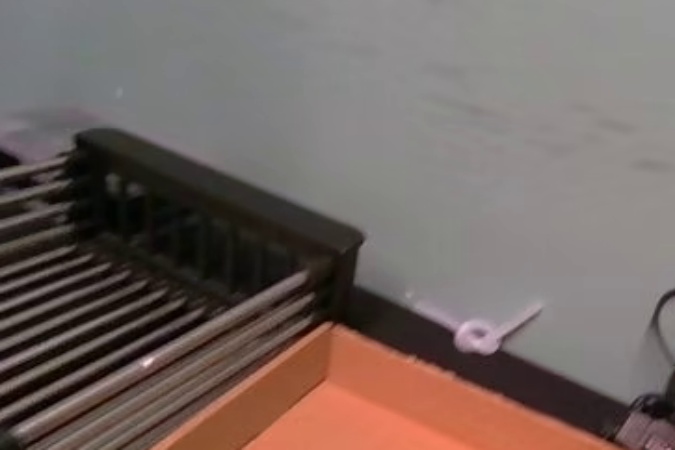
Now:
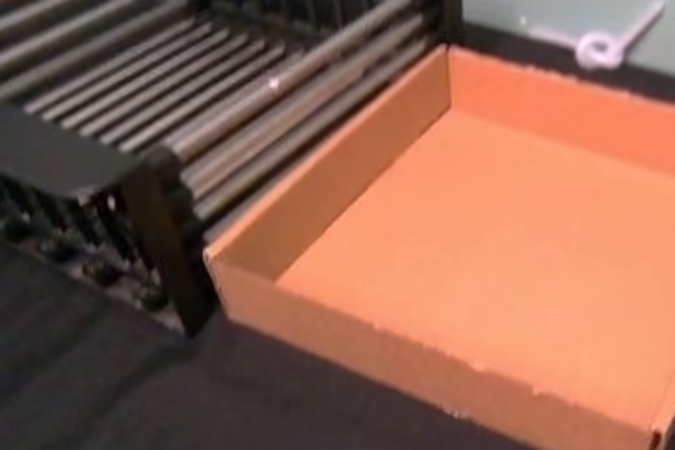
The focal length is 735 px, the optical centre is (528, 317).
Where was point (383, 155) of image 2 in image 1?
[249, 428]
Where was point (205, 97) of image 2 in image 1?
[66, 336]
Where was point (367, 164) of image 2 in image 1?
[229, 439]
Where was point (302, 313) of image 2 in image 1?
out of view
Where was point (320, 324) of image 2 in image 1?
out of view
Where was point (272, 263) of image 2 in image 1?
out of view
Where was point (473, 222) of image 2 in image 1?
out of view
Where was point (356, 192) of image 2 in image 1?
out of view
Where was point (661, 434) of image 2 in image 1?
out of view
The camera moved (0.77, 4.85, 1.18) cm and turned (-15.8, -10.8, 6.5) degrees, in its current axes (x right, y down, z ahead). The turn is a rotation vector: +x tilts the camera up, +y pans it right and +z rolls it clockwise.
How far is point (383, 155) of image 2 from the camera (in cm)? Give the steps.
Same point in image 1: (249, 428)
Lens distortion: small
Corrected for the turn = (249, 428) rotated by (15.8, 10.8, -6.5) degrees = (403, 245)
Shift in y = 245 - 155 = 90 px
Pixels from centre = 245 - 317 = -72 px
Depth = (focal length * move down - pixels from centre * move ahead) / shift = (735 * 4.85 - (-72) * 1.18) / 90 = (3564.75 - (-84.96)) / 90 = 3649.71 / 90 = 40.6 cm
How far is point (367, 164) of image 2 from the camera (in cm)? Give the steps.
Same point in image 1: (229, 439)
Lens distortion: small
Corrected for the turn = (229, 439) rotated by (15.8, 10.8, -6.5) degrees = (387, 257)
Shift in y = 257 - 164 = 93 px
Pixels from centre = 257 - 317 = -60 px
Depth = (focal length * move down - pixels from centre * move ahead) / shift = (735 * 4.85 - (-60) * 1.18) / 93 = (3564.75 - (-70.8)) / 93 = 3635.55 / 93 = 39.1 cm
